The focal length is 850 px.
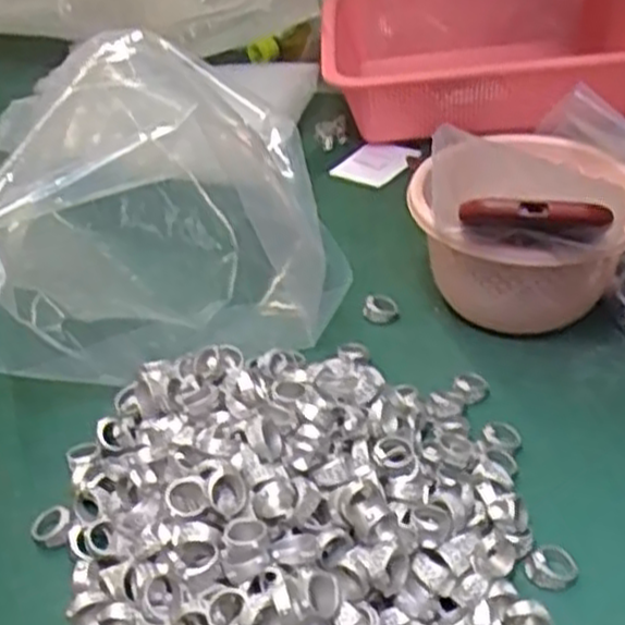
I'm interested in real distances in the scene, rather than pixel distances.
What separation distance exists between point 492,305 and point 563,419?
85 mm

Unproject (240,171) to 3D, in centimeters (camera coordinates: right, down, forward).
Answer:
(-5.2, -10.1, 60.5)

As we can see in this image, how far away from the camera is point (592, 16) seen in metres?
0.887

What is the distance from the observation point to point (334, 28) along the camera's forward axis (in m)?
0.812

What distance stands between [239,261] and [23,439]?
0.197 metres

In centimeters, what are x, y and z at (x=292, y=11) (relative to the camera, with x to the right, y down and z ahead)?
(-2.0, -30.3, 85.6)

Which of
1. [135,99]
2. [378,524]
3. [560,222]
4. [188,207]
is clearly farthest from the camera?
[135,99]

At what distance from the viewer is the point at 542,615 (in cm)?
39.1

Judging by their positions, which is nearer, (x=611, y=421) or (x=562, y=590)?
(x=562, y=590)

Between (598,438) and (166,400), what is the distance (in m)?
0.251

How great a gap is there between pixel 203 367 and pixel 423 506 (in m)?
0.160

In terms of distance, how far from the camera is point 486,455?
1.550 ft

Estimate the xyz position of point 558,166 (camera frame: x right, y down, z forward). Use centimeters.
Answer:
(17.1, -10.2, 59.6)

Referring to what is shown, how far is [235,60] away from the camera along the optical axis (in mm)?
879

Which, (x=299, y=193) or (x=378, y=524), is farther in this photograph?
(x=299, y=193)

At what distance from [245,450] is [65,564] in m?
0.117

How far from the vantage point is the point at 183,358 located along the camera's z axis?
20.47 inches

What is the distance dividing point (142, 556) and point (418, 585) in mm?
131

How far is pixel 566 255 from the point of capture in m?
0.494

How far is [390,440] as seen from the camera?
0.444 meters

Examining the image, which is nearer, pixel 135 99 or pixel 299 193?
pixel 299 193

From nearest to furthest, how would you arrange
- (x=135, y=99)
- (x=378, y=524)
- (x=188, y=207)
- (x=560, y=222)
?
(x=378, y=524) → (x=560, y=222) → (x=188, y=207) → (x=135, y=99)

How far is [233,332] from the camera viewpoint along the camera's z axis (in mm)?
569
